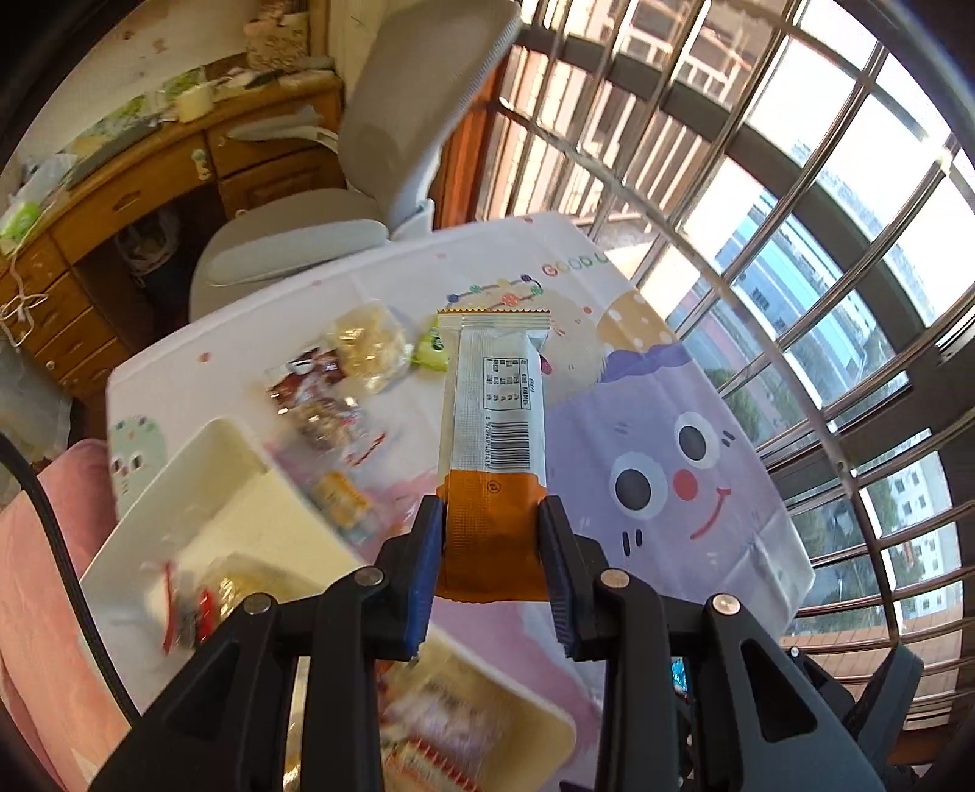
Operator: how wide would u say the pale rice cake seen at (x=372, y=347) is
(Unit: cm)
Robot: 6.6 centimeters wide.
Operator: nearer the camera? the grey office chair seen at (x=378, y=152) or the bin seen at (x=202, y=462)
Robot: The bin is nearer the lens.
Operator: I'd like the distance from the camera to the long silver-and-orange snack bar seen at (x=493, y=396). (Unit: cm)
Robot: 15.0 centimeters from the camera.
